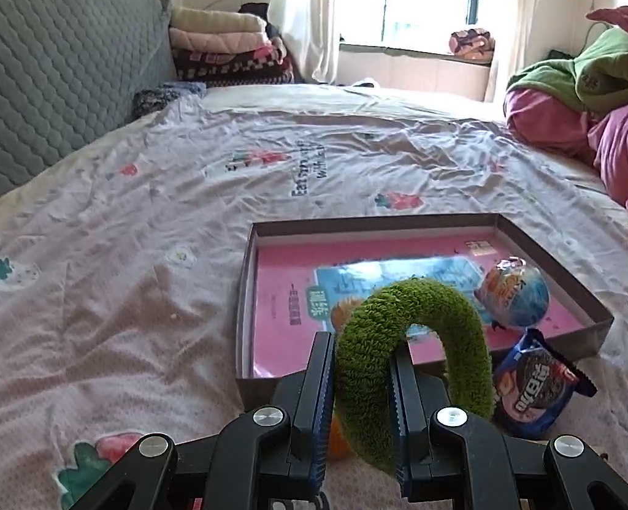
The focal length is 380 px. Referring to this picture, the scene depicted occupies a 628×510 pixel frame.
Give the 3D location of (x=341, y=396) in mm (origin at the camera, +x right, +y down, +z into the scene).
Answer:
(8, 42, 107)

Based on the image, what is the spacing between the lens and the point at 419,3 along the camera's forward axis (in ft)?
9.621

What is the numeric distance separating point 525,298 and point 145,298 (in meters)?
0.326

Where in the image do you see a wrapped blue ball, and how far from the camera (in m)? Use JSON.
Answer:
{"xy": [515, 295], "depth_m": 0.267}

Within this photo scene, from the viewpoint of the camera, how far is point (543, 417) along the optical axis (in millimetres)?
188

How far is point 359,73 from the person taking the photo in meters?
2.689

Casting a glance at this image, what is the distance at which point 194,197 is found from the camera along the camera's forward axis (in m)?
0.517

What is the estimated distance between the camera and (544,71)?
35.52 inches

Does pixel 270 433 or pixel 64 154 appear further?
pixel 64 154

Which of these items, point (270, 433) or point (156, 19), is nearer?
point (270, 433)

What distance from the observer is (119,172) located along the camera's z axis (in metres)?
0.597

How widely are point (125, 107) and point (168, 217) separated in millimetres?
929

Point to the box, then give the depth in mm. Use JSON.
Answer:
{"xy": [598, 310], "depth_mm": 263}

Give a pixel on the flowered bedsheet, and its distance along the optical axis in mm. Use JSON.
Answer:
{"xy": [95, 267], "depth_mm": 363}

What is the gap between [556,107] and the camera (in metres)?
0.830

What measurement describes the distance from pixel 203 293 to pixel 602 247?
20.29 inches

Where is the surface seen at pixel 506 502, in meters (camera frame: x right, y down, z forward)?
(0.032, 0.045, 0.050)

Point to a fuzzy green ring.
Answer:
[414,365]

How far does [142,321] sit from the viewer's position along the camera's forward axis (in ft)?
1.013

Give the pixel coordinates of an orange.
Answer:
[337, 436]

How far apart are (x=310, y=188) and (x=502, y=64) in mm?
2842

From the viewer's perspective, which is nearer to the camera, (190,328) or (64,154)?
(190,328)

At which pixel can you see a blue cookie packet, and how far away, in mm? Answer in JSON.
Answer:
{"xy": [536, 387], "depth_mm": 199}
